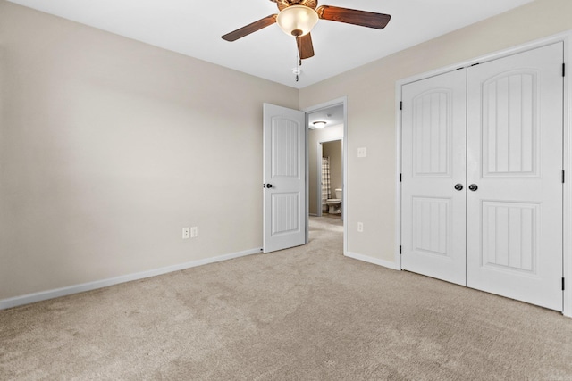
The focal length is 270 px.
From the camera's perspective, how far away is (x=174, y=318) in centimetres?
202

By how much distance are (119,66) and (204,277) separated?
7.61 ft

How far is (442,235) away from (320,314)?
1.59 metres

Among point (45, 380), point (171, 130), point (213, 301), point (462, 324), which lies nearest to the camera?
point (45, 380)

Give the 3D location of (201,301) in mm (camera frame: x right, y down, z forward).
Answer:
(-719, 943, 2305)

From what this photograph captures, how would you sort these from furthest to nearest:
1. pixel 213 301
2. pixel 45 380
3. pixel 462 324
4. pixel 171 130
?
pixel 171 130 > pixel 213 301 > pixel 462 324 > pixel 45 380

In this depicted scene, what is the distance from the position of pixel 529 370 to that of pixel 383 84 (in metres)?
2.86

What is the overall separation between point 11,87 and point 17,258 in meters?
1.41

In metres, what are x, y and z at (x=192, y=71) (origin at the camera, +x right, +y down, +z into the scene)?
(-1.11, -1.41, 3.22)

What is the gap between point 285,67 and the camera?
11.5 feet

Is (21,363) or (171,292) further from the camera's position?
(171,292)

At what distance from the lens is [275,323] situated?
6.36ft

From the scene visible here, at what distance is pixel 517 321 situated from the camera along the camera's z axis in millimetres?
1959

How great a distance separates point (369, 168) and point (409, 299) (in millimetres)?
1612

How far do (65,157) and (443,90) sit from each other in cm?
365

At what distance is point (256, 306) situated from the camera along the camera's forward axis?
2207 mm

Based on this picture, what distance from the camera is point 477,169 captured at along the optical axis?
2514 mm

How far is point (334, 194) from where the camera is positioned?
888cm

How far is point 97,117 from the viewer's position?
102 inches

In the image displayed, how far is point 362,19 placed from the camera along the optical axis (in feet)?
5.98

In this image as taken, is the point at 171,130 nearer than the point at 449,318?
No

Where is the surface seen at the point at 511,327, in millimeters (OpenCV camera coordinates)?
(1562, 953, 1874)

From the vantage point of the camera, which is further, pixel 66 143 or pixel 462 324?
pixel 66 143
